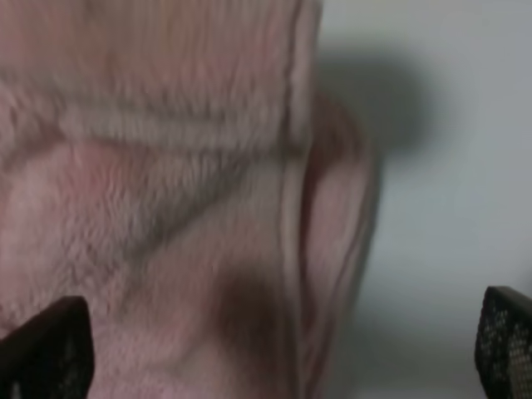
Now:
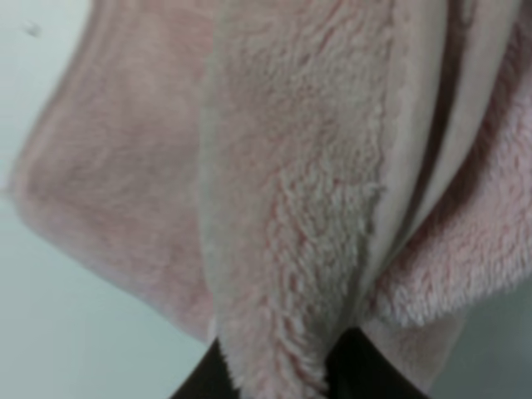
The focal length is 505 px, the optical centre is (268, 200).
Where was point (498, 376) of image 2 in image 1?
out of view
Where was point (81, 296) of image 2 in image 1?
out of view
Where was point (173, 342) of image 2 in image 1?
out of view
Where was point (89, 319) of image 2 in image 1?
out of view
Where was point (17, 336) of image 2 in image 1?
out of view
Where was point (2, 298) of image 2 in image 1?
out of view
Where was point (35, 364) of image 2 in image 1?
out of view
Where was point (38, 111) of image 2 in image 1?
out of view
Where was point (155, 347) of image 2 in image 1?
out of view
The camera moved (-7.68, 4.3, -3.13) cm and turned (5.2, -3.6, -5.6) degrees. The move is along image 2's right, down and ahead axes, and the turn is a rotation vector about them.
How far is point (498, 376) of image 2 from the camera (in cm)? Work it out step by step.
Same point in image 1: out of view, so can't triangulate
Estimated depth ≈ 22.4 cm
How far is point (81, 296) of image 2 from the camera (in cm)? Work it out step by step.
Same point in image 1: out of view, so can't triangulate
Estimated depth ≈ 24.6 cm
